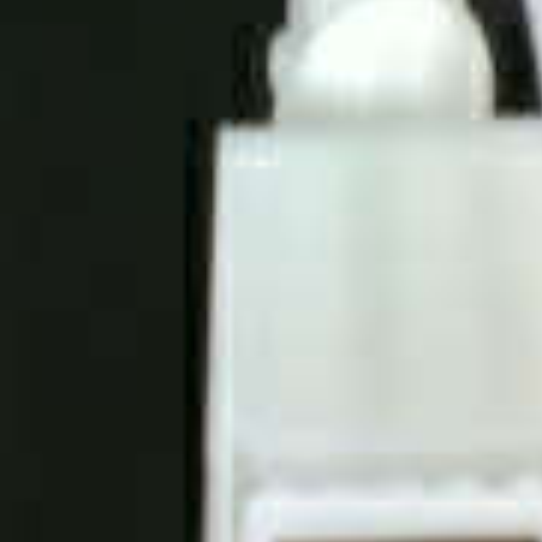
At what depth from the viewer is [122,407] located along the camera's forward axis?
0.594 feet

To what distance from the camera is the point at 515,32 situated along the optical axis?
0.20 meters

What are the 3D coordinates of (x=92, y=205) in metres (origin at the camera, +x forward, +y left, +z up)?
(0.194, 0.036, 0.008)

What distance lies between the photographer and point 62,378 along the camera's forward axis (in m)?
0.18

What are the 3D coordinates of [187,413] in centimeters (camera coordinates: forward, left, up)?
(17.9, 1.6, -1.5)

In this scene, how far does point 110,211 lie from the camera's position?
194 mm

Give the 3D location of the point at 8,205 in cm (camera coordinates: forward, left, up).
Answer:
(19.6, 5.3, 0.8)

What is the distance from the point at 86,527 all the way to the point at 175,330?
2.6 centimetres

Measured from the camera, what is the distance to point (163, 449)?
178mm

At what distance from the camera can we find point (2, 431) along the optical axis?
182 mm

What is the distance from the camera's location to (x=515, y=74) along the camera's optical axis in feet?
0.64

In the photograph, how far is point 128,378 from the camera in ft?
0.60

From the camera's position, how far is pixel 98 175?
19.6cm
